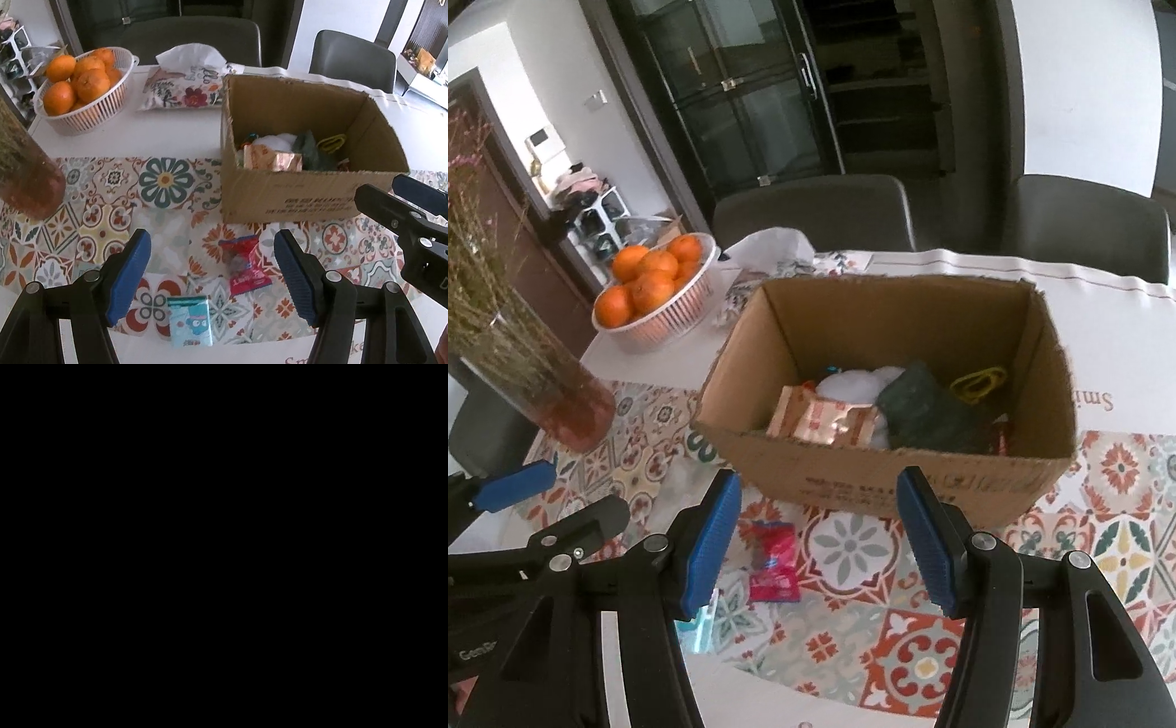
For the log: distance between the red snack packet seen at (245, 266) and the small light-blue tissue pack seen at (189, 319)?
Estimated: 0.101m.
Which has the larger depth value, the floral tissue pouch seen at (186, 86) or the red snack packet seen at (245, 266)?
The floral tissue pouch is the more distant one.
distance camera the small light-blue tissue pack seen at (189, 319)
I'd say 0.237m.
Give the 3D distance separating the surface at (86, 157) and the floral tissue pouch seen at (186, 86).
~0.241m
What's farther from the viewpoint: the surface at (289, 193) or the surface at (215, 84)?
Probably the surface at (215, 84).
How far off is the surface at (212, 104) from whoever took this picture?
About 0.408m from the camera.
